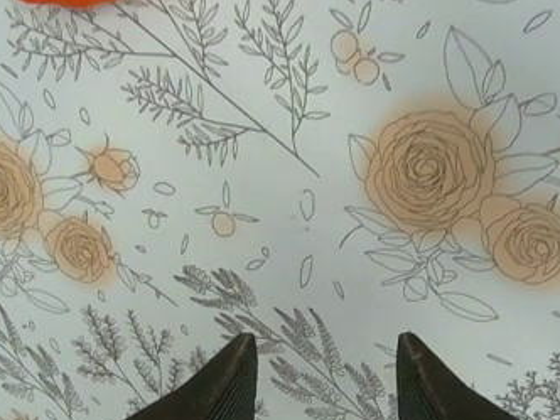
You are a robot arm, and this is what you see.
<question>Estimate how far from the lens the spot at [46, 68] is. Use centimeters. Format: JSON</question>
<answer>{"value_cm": 25.3}</answer>
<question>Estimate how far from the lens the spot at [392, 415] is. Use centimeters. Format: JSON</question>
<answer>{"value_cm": 24.2}</answer>
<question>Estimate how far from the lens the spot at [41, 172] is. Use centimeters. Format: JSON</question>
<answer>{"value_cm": 26.6}</answer>
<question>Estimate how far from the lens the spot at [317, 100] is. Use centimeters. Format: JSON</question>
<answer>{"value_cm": 22.2}</answer>
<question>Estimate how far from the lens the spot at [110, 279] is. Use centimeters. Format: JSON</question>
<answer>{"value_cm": 26.8}</answer>
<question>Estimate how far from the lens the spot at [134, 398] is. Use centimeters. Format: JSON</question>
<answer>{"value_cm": 28.1}</answer>
